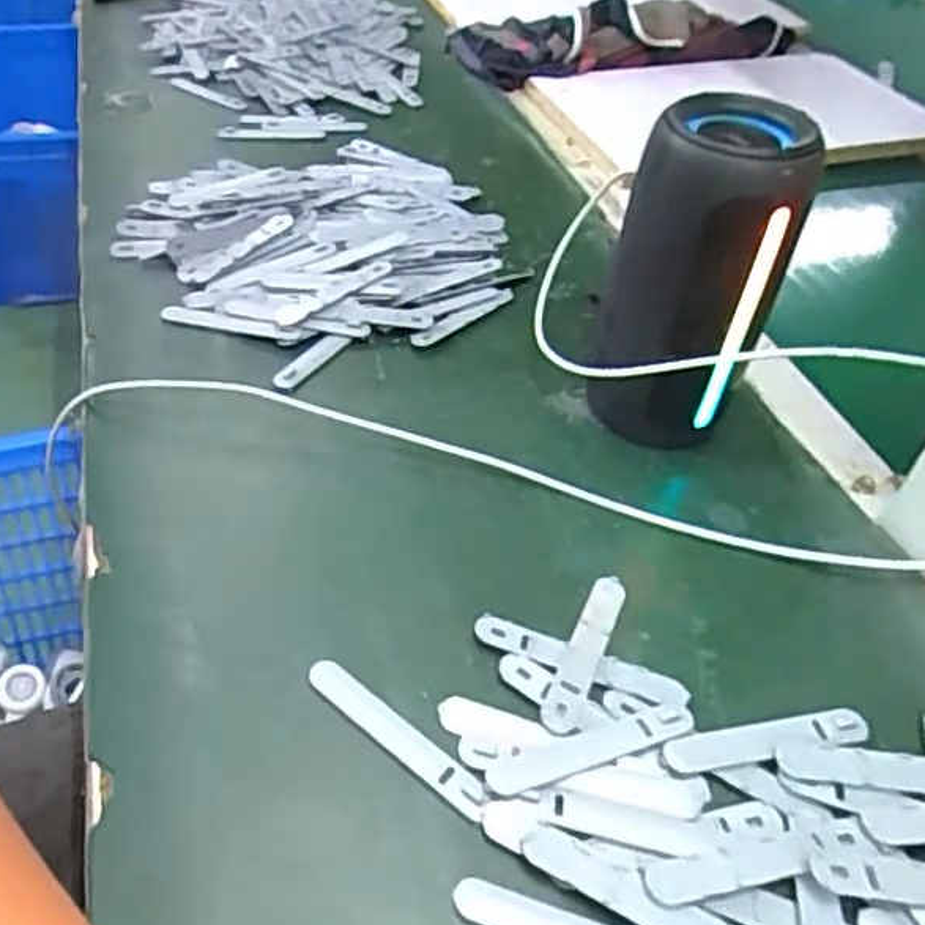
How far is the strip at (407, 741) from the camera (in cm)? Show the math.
Edges: (311, 665), (482, 808)
Physical size ≈ 9.3 cm
Size in the image = sqrt((482 - 311)^2 + (808 - 665)^2) = 223 px
Focal length ≈ 910 px
Distance from the camera = focal length * physical size / size in the image = 910 * 9.3 / 223 = 38.0 cm
